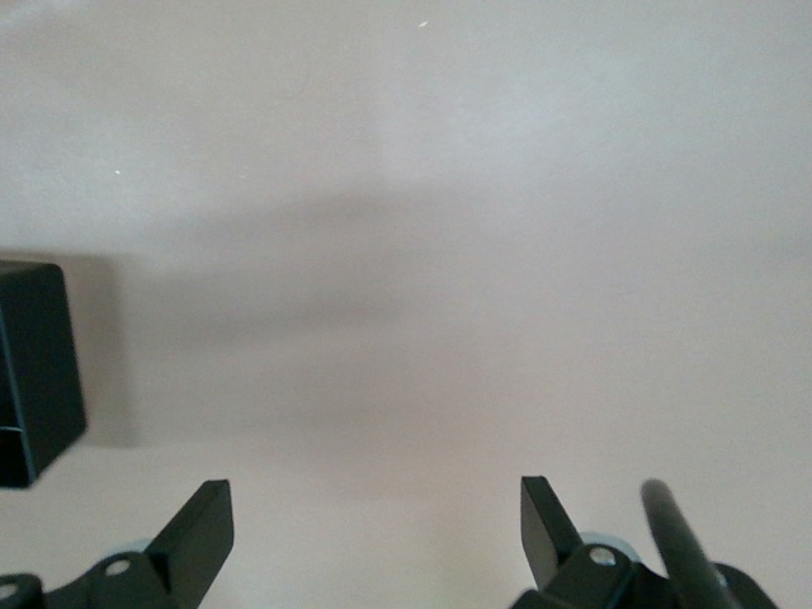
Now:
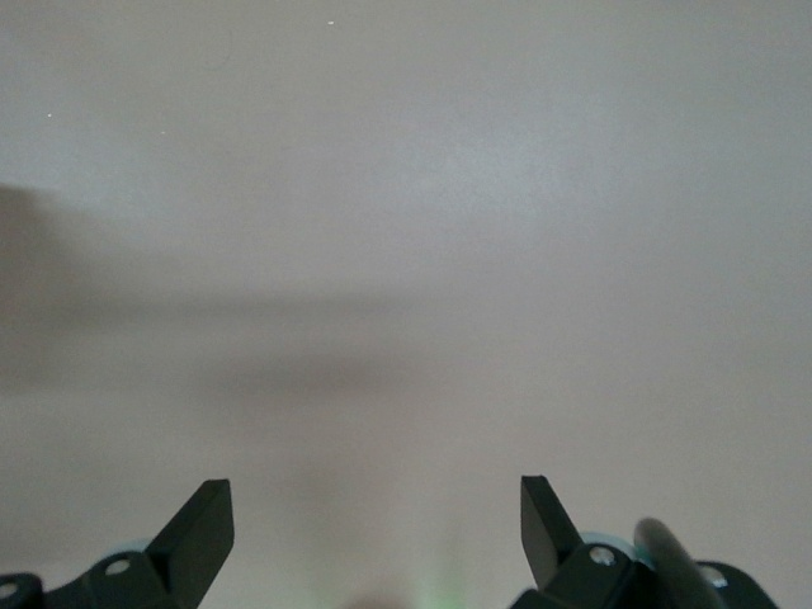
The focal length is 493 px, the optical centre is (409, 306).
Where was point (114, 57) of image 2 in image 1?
[178, 99]
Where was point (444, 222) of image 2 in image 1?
[573, 245]
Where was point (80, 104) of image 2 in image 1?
[149, 157]
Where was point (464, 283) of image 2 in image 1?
[599, 310]
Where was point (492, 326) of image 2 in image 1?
[632, 353]
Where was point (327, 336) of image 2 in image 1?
[447, 380]
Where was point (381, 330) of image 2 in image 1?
[506, 368]
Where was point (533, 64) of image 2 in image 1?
[677, 43]
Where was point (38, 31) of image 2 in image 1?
[93, 80]
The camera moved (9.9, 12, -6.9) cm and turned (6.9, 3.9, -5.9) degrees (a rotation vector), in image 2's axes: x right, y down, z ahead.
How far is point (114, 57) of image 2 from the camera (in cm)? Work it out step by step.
Same point in image 1: (178, 99)
Lens distortion: small
Without the rotation = (178, 99) rotated by (-6.9, -3.9, 5.9) degrees = (167, 137)
Parallax in y = 137 - 57 = 80 px
Pixels from centre = 137 - 306 = -169 px
Depth = (focal length · move down - pixels from centre · move ahead) / parallax = (493 · 12 - (-169) · (-6.9)) / 80 = (5916 - 1166.1) / 80 = 4749.9 / 80 = 59.4 cm
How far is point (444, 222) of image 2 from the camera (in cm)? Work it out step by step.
Same point in image 1: (573, 245)
Lens distortion: small
Without the rotation = (573, 245) rotated by (-6.9, -3.9, 5.9) degrees = (538, 320)
Parallax in y = 320 - 222 = 98 px
Pixels from centre = 320 - 306 = 14 px
Depth = (focal length · move down - pixels from centre · move ahead) / parallax = (493 · 12 - 14 · (-6.9)) / 98 = (5916 - (-96.6)) / 98 = 6012.6 / 98 = 61.4 cm
